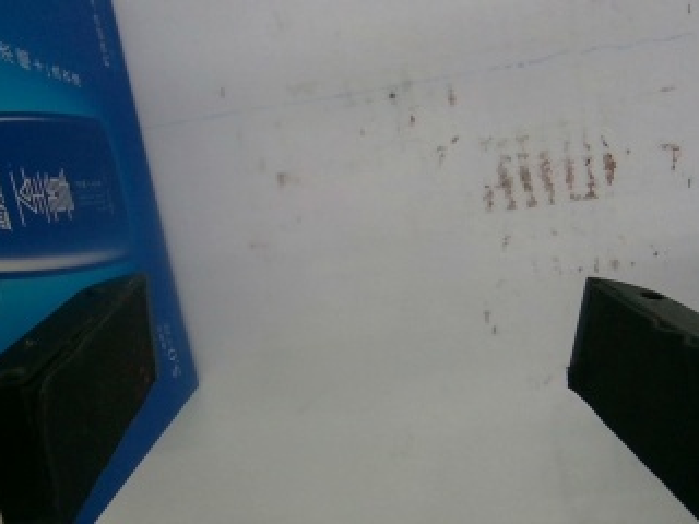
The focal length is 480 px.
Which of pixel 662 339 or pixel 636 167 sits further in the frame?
pixel 636 167

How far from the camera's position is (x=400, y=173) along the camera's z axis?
0.27 m

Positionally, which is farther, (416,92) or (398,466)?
(398,466)

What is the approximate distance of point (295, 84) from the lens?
0.26m

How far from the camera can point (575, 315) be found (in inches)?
11.25

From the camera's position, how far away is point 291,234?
275mm

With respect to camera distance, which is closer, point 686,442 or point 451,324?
point 686,442

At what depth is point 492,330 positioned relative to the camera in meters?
0.29

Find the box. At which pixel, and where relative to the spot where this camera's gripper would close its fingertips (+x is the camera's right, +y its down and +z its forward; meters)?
[14, 197], offset (-0.113, -0.029, 0.036)

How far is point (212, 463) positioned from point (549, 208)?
259 mm

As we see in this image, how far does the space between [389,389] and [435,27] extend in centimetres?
20.8

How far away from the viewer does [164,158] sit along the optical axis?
0.874 feet

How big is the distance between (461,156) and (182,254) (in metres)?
0.17

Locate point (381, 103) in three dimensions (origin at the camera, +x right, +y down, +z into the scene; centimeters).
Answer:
(1.7, -8.7, 26.3)

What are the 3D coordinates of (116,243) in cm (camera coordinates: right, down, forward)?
(-11.0, -0.9, 21.6)

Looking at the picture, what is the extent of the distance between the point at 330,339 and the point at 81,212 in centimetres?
15.5

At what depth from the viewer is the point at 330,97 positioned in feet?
0.86

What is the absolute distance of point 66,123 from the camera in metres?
0.19
